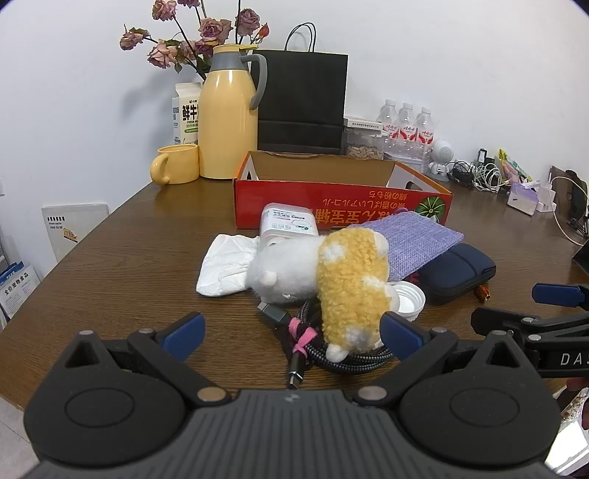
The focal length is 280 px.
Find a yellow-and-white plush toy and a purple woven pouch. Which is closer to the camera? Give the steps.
Yellow-and-white plush toy: at (354, 293), depth ≈ 17.6 cm
Purple woven pouch: at (416, 240), depth ≈ 25.2 cm
Compare the depths: 17.6 < 25.2
Answer: yellow-and-white plush toy
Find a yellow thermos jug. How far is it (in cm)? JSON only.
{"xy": [230, 98], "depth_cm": 50.7}
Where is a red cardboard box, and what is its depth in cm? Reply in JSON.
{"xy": [344, 190], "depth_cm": 35.6}
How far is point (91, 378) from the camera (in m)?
0.05
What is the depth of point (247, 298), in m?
0.25
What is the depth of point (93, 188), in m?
0.83
